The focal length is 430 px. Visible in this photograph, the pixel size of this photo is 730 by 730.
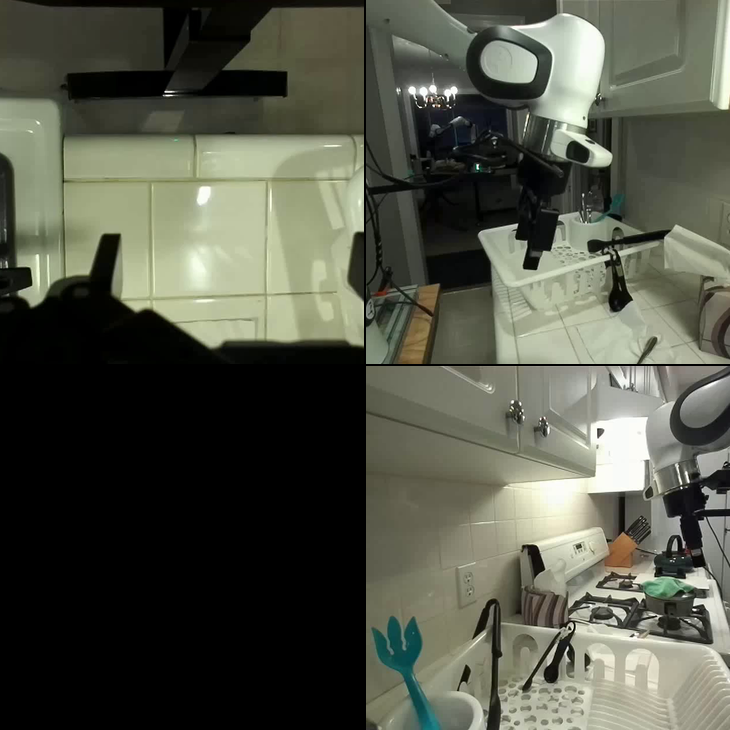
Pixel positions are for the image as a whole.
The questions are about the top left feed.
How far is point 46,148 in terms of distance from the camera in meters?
0.39

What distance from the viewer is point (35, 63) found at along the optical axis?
1.26 meters

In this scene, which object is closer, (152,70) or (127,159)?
(127,159)

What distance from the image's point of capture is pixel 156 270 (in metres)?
0.41

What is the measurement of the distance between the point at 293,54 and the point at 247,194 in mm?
1044

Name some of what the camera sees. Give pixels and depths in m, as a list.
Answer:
- tiled countertop [208,240]: 0.411 m

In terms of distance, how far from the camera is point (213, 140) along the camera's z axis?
410mm

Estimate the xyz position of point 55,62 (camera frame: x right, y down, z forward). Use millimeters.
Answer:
(-378, -354, 1264)

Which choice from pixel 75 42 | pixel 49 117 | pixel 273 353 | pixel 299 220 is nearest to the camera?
pixel 273 353

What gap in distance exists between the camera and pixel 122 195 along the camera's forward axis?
399mm

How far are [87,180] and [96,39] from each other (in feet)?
3.24

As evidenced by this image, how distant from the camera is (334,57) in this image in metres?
1.35

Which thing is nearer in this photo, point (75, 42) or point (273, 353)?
point (273, 353)

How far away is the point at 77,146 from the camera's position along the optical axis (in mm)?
391

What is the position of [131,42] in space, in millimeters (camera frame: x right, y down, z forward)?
(-154, -418, 1283)

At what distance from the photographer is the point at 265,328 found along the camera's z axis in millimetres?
421

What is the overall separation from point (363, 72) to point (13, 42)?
106.9 centimetres

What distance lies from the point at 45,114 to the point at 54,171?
0.173 feet
